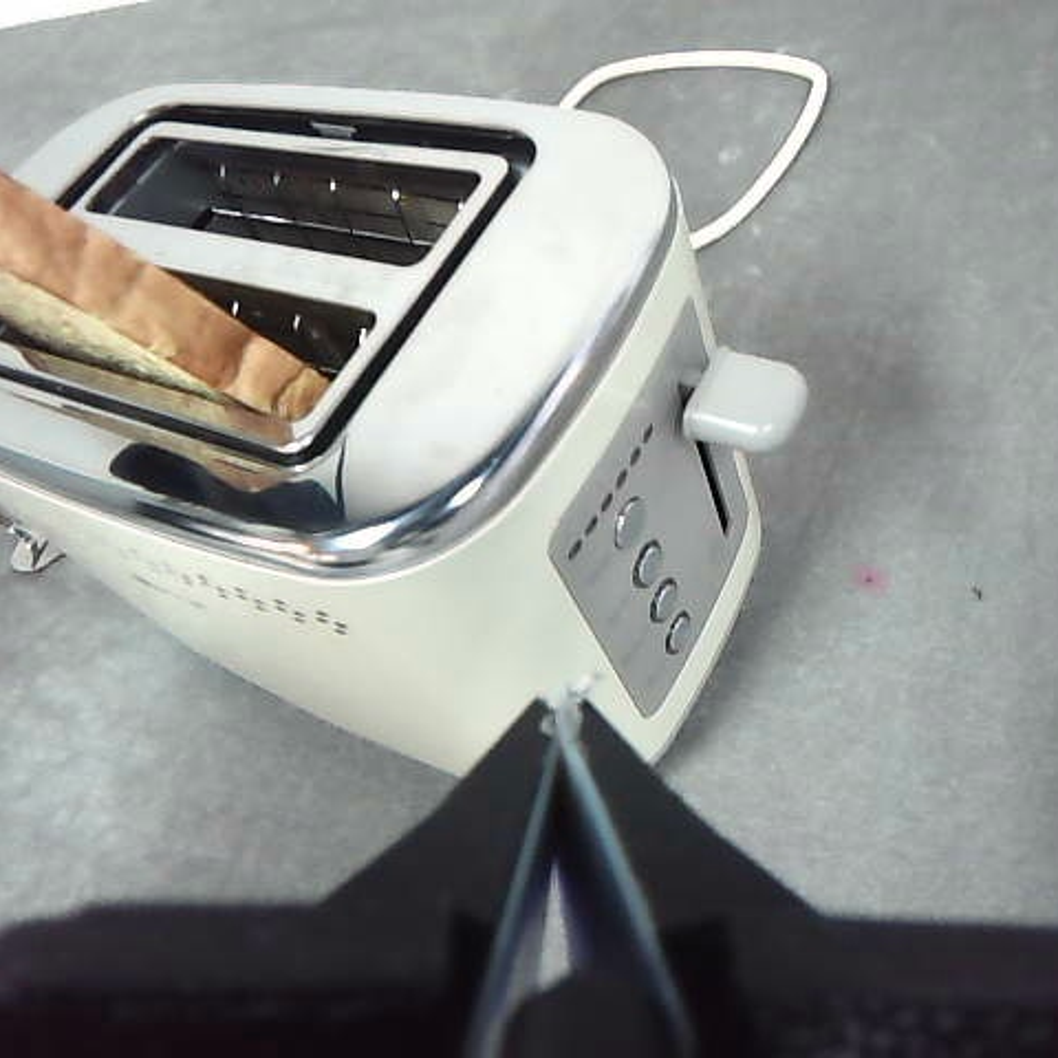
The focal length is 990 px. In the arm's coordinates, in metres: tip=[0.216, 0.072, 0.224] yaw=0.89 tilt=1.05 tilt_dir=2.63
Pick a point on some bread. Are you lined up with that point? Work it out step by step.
Bread: pixel (42, 270)
Spot straight below the gripper: (772, 1034)
Gap right in the picture ≈ -0.106 m
Gap up in the picture ≈ 0.102 m
Picture right, in the arm's axes = (cos(yaw), sin(yaw)) = (cos(0.89), sin(0.89)) = (0.629, 0.777)
Picture up, in the arm's axes = (-sin(yaw), cos(yaw)) = (-0.777, 0.629)
Move = gap right × picture right + gap up × picture up = -0.106 × (0.629, 0.777) + 0.102 × (-0.777, 0.629) = (-0.146, -0.018) m
Goal = tip + move = (0.216, 0.072) + (-0.146, -0.018) = (0.070, 0.054) m
Length of the move = √((-0.146)² + (-0.018)²) = 0.147 m
Lined up (within 0.02 m)? 0.147 ≥ 0.02, so no
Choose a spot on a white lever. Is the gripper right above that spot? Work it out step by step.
White lever: pixel (748, 402)
Spot straight below the gripper: (772, 1034)
Gap right in the picture ≈ 0.026 m, ignoring height (the point only appears left of the landing spot because of the viewpoint)
Gap up in the picture ≈ 0.121 m
Picture right, in the arm's axes = (cos(yaw), sin(yaw)) = (cos(0.89), sin(0.89)) = (0.629, 0.777)
Picture up, in the arm's axes = (-sin(yaw), cos(yaw)) = (-0.777, 0.629)
Move = gap right × picture right + gap up × picture up = 0.026 × (0.629, 0.777) + 0.121 × (-0.777, 0.629) = (-0.078, 0.096) m
Goal = tip + move = (0.216, 0.072) + (-0.078, 0.096) = (0.138, 0.168) m
Length of the move = √((-0.078)² + 0.096²) = 0.124 m
Lined up (within 0.02 m)? 0.124 ≥ 0.02, so no
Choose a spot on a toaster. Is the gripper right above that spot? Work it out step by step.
Toaster: pixel (508, 519)
Spot straight below the gripper: (772, 1034)
Gap right in the picture ≈ -0.028 m
Gap up in the picture ≈ 0.071 m
Picture right, in the arm's axes = (cos(yaw), sin(yaw)) = (cos(0.89), sin(0.89)) = (0.629, 0.777)
Picture up, in the arm's axes = (-sin(yaw), cos(yaw)) = (-0.777, 0.629)
Move = gap right × picture right + gap up × picture up = -0.028 × (0.629, 0.777) + 0.071 × (-0.777, 0.629) = (-0.073, 0.023) m
Goal = tip + move = (0.216, 0.072) + (-0.073, 0.023) = (0.143, 0.095) m
Length of the move = √((-0.073)² + 0.023²) = 0.077 m
Lined up (within 0.02 m)? 0.077 ≥ 0.02, so no
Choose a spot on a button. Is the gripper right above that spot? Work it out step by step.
Button: pixel (651, 560)
Spot straight below the gripper: (772, 1034)
Gap right in the picture ≈ -0.008 m
Gap up in the picture ≈ 0.098 m
Picture right, in the arm's axes = (cos(yaw), sin(yaw)) = (cos(0.89), sin(0.89)) = (0.629, 0.777)
Picture up, in the arm's axes = (-sin(yaw), cos(yaw)) = (-0.777, 0.629)
Move = gap right × picture right + gap up × picture up = -0.008 × (0.629, 0.777) + 0.098 × (-0.777, 0.629) = (-0.081, 0.055) m
Goal = tip + move = (0.216, 0.072) + (-0.081, 0.055) = (0.135, 0.127) m
Length of the move = √((-0.081)² + 0.055²) = 0.098 m
Lined up (within 0.02 m)? 0.098 ≥ 0.02, so no
